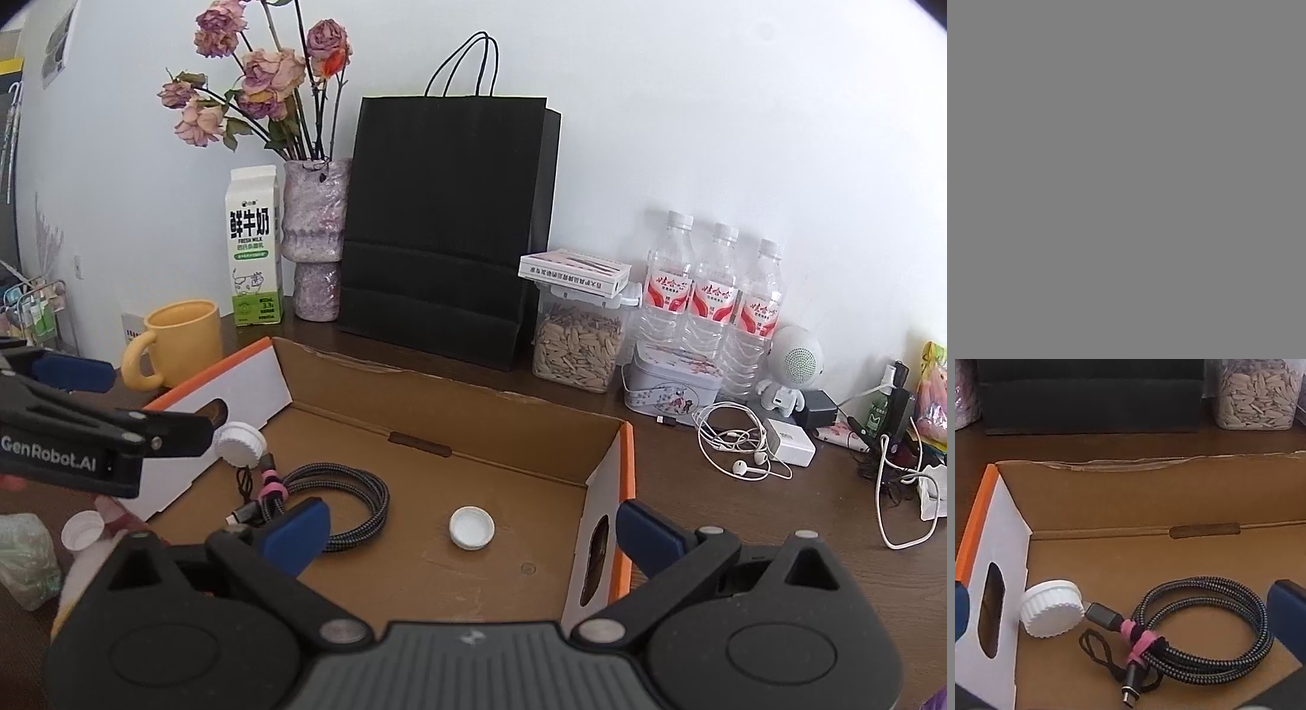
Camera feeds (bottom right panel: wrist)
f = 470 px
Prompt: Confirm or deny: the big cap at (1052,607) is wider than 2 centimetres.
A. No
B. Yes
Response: B

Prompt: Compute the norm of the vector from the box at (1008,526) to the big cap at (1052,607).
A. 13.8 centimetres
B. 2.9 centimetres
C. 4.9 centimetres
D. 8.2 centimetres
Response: D

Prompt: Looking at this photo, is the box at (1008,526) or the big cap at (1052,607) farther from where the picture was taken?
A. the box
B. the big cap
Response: A

